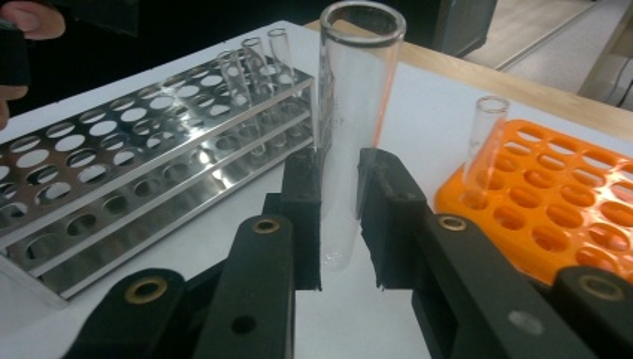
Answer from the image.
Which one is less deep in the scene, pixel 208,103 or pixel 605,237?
pixel 605,237
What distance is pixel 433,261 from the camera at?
around 6.7 centimetres
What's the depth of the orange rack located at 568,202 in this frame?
around 19.9 centimetres
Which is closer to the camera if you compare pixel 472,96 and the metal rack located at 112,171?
the metal rack located at 112,171
